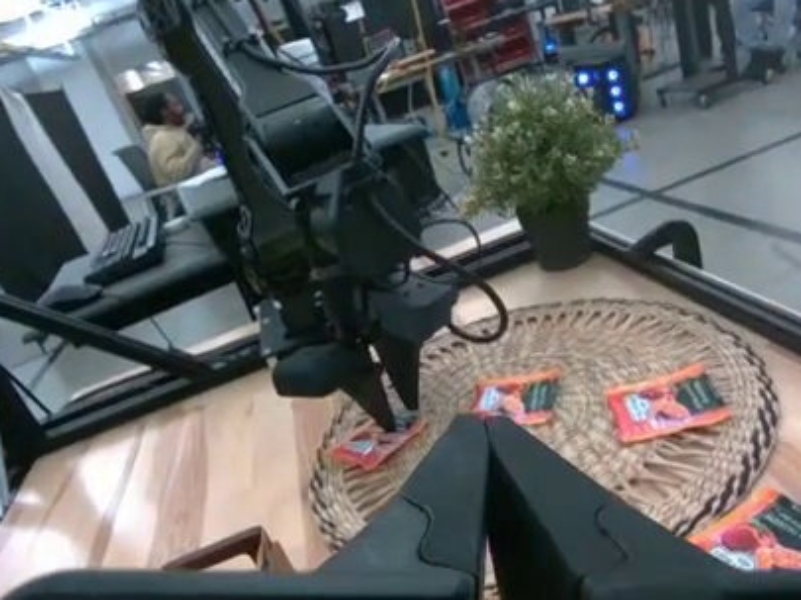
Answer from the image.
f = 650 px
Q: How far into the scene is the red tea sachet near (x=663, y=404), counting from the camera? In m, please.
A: 0.482 metres
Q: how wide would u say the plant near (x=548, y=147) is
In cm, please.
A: 16.3 centimetres
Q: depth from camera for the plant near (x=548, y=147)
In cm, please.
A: 67.2 centimetres
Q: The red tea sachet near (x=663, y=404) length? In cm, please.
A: 7.8 centimetres
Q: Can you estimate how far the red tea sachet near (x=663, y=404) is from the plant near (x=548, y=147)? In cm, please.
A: 31.4 centimetres
